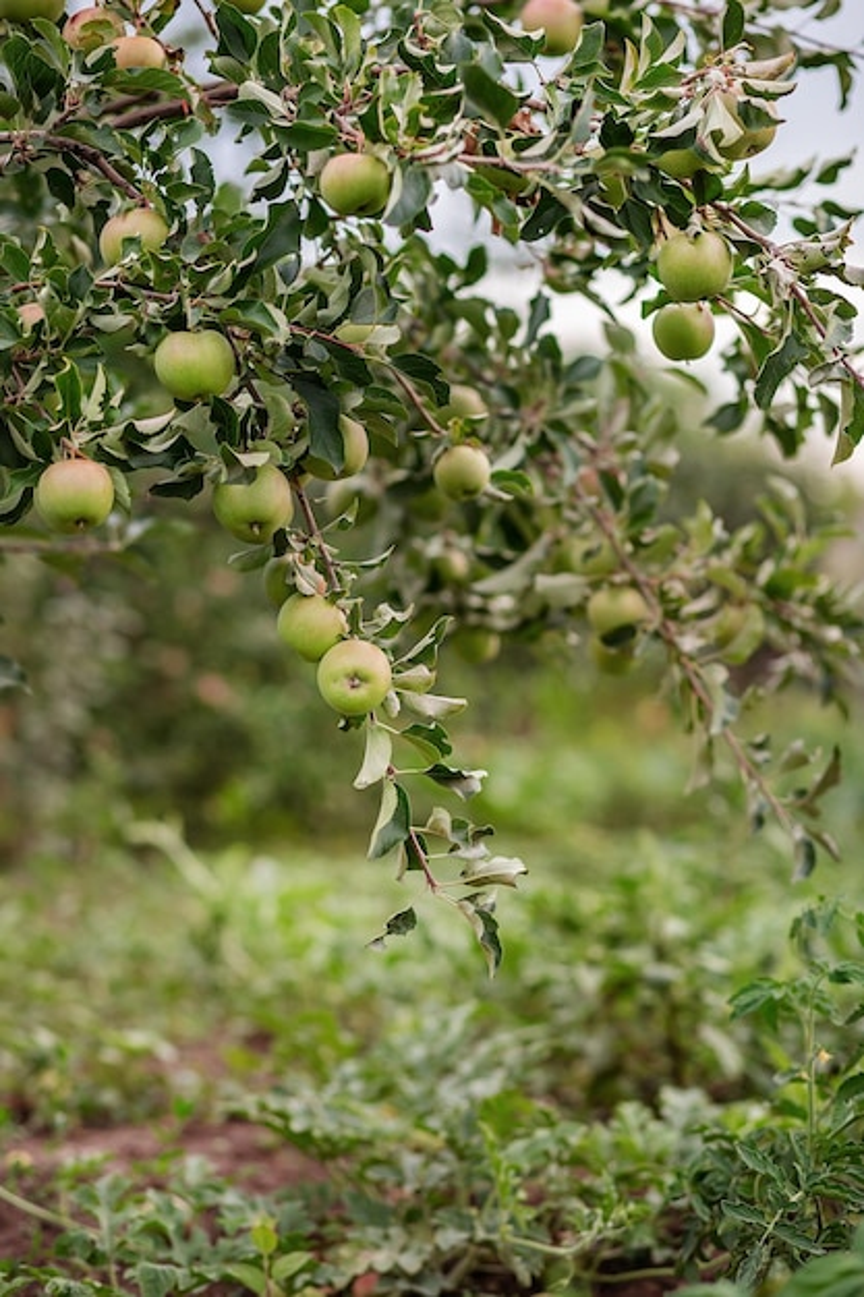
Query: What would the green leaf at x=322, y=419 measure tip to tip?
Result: ~0.08 metres
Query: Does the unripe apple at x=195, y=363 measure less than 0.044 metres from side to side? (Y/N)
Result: N
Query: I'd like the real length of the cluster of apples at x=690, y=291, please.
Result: ~0.10 metres
